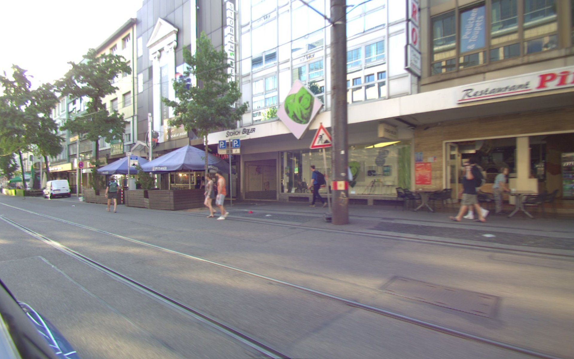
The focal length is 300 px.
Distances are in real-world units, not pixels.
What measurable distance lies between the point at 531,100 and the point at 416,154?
4.17m

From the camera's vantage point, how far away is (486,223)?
840cm

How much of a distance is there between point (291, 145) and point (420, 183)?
7.13 m

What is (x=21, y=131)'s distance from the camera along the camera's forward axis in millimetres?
34199

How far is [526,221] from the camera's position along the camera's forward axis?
864 cm

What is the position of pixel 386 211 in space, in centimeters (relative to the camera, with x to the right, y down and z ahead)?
(381, 119, 1151)

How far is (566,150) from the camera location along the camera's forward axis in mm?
13499

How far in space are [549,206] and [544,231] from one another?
362 centimetres

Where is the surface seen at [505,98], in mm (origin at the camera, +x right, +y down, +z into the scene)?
(5806, -2106, 8041)

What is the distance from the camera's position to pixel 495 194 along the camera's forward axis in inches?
391

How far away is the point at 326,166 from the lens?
1601cm

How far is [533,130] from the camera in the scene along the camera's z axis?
972cm

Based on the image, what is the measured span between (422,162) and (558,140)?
23.6 feet

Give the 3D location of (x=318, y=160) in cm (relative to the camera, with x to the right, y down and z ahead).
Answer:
(171, -99, 1643)

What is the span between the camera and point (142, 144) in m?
23.4

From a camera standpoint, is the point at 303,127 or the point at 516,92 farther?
the point at 303,127

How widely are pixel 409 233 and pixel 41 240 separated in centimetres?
980

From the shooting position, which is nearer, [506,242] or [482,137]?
[506,242]

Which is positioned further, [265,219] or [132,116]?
[132,116]

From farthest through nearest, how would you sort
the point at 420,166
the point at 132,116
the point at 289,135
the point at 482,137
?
the point at 132,116, the point at 289,135, the point at 420,166, the point at 482,137

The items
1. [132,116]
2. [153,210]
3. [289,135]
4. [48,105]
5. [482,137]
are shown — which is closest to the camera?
[482,137]

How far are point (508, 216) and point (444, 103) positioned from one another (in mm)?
3968

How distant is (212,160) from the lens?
16963mm
